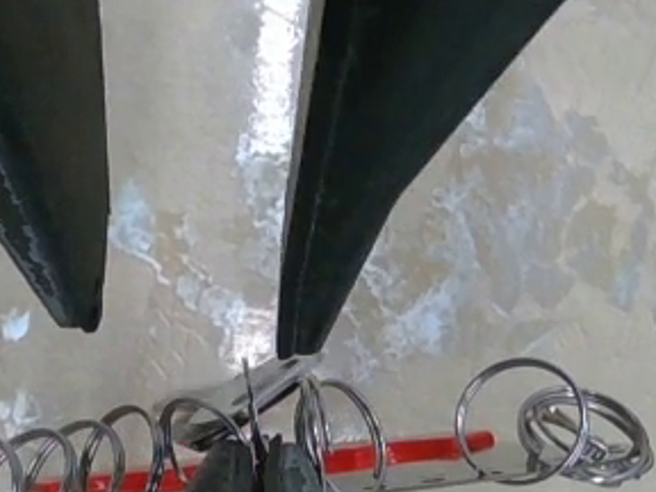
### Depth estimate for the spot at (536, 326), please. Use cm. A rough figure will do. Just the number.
31

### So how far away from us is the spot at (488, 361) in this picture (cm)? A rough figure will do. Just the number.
30

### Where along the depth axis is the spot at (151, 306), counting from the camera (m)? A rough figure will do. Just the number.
0.28

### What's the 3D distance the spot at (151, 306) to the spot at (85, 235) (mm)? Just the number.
173

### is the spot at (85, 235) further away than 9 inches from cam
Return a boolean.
false

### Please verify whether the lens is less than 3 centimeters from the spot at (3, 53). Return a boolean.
false

